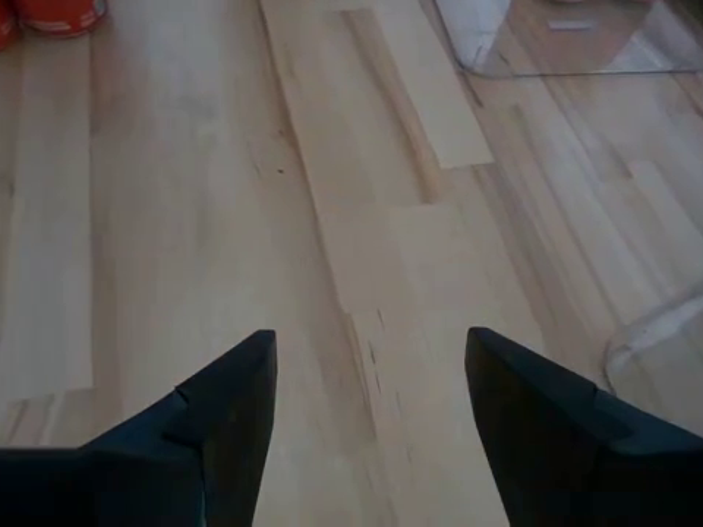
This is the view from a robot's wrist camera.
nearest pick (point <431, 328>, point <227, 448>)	Point <227, 448>
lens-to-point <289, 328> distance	10.6in
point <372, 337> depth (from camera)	10.8in
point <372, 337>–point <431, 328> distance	1.4in
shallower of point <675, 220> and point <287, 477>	Point <287, 477>
